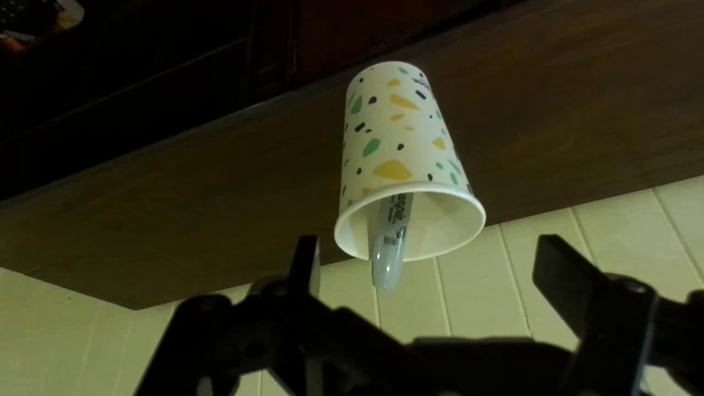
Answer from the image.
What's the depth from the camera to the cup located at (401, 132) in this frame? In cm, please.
22.2 centimetres
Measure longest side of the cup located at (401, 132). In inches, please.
5.0 inches
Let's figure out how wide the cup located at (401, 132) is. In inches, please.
2.8 inches
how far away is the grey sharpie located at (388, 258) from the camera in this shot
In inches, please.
9.9 inches
